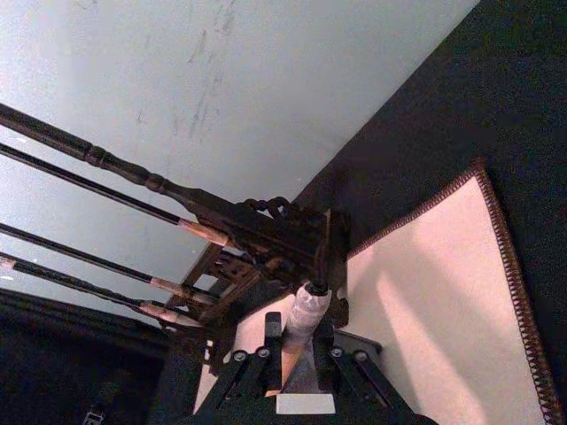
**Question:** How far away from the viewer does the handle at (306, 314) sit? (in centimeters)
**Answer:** 14.4 cm

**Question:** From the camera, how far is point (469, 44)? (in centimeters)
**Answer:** 25.0 cm

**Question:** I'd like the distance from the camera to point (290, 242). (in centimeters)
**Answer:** 26.9 cm

